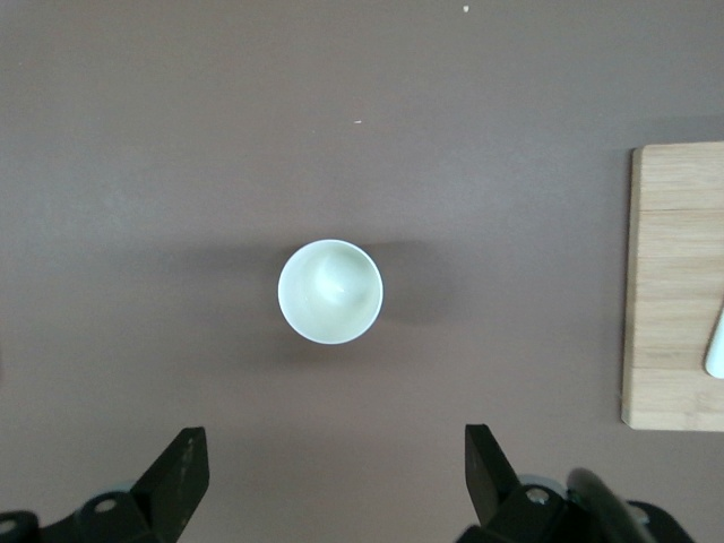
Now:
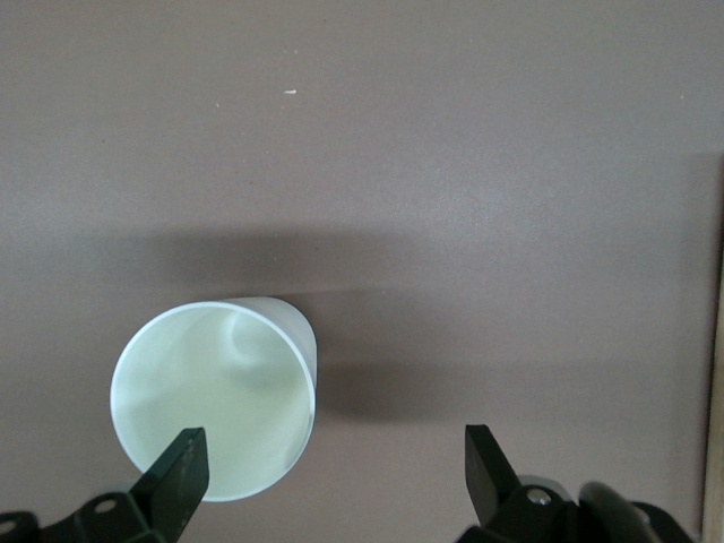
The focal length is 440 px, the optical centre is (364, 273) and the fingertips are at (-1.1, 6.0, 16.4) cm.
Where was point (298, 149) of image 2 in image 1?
[362, 157]
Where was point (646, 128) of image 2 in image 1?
[578, 133]
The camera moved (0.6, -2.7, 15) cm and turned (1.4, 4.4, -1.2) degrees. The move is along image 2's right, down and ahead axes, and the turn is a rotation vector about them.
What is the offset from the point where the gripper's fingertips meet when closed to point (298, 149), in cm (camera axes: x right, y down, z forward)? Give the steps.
Match in image 1: (362, 157)
Lens distortion: small
Corrected for the turn = (362, 157) rotated by (-1.4, -4.4, 1.2) degrees = (331, 168)
Disparity in x = 331 - 298 = 33 px
Pixels from centre = 331 - 364 = -33 px
Depth = (focal length * move right - pixels from centre * move ahead) / disparity = (440 * 0.6 - (-33) * 15) / 33 = (264 - (-495)) / 33 = 759 / 33 = 23.0 cm
Right of the camera = (x - centre x) * depth / focal length = (298 - 364) * 23.0 / 440 = -3.5 cm
Down from the camera = (y - centre y) * depth / focal length = (149 - 273) * 23.0 / 440 = -6.5 cm
Offset = (right, down, depth) - fingertips = (-3.5, -6.5, 23.0) - (-1.1, 6.0, 16.4) = (-2.4, -12.5, 6.6) cm
Would closing now pinch that exact spot? no
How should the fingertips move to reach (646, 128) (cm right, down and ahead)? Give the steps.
Match in image 1: (578, 133)
Lens distortion: small
Corrected for the turn = (578, 133) rotated by (-1.4, -4.4, 1.2) degrees = (539, 153)
Disparity in x = 539 - 646 = -107 px
Pixels from centre = 539 - 364 = 175 px
Depth = (focal length * move right - pixels from centre * move ahead) / disparity = (440 * 0.6 - 175 * 15) / (-107) = (264 - 2625) / (-107) = -2361 / (-107) = 22.1 cm
Right of the camera: about 14.4 cm
Down from the camera: about -7.4 cm
Offset = (right, down, depth) - fingertips = (14.4, -7.4, 22.1) - (-1.1, 6.0, 16.4) = (15.5, -13.4, 5.7) cm
Would closing now pinch that exact spot? no
